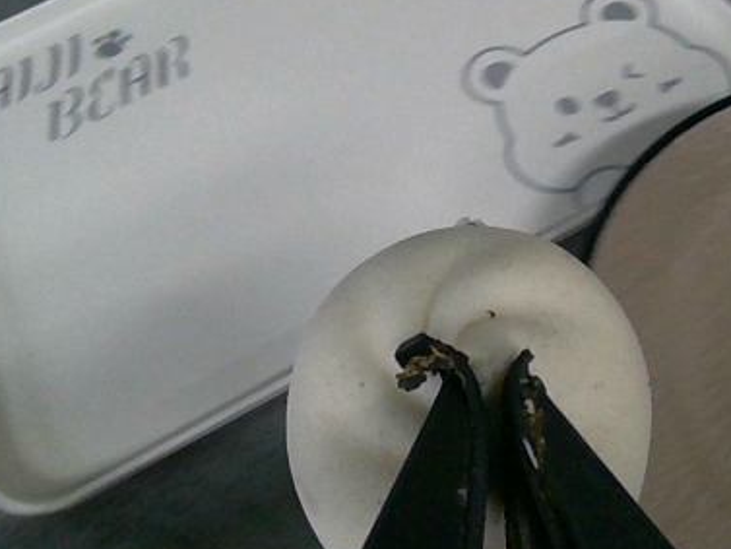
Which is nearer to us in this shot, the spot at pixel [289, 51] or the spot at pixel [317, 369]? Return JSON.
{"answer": "spot at pixel [317, 369]"}

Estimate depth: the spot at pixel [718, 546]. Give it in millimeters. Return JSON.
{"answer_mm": 229}

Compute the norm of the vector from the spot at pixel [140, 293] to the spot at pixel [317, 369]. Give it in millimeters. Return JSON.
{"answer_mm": 242}

